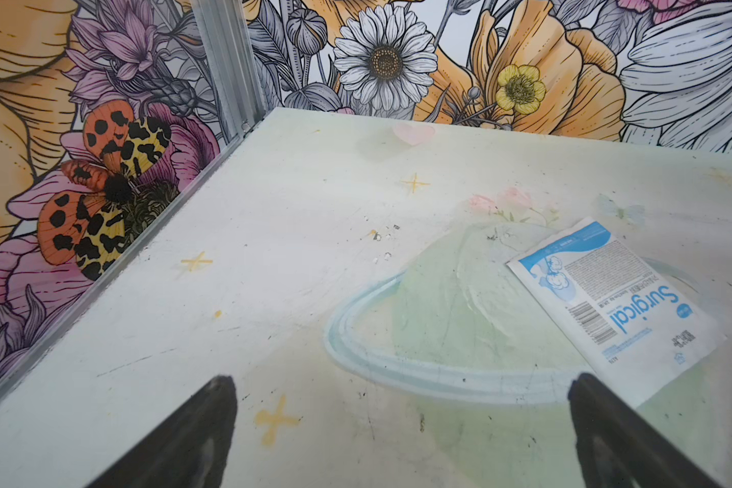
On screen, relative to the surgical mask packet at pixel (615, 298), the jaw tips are lower.
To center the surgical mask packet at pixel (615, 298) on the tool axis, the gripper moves 14.8 cm to the right and 7.8 cm down.
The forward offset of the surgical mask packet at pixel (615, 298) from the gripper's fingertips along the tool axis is 12.5 cm.
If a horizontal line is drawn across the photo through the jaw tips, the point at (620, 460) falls below it.
